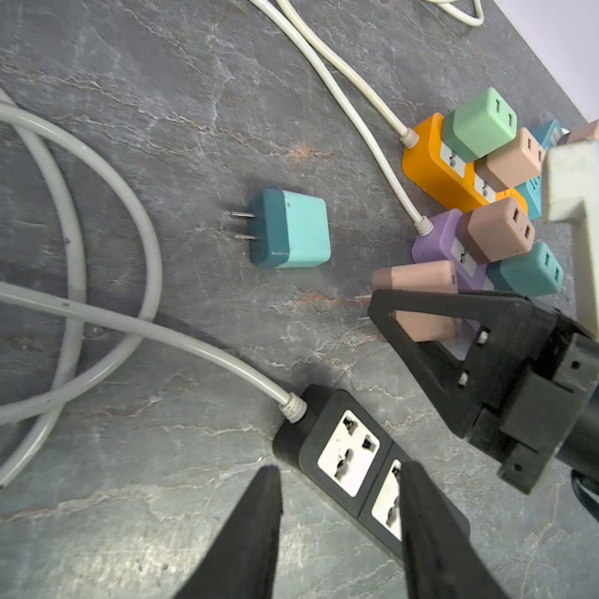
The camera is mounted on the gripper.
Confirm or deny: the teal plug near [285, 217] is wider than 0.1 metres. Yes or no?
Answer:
no
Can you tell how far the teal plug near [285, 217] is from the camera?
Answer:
Roughly 20.3 centimetres.
